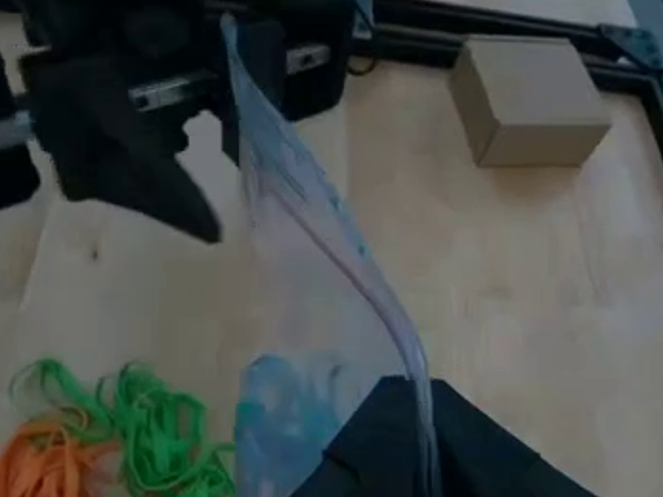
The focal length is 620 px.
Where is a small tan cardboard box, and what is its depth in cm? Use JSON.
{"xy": [535, 117], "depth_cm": 50.5}
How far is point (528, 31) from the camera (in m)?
0.62
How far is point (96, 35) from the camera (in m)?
0.25
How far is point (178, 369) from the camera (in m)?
0.40
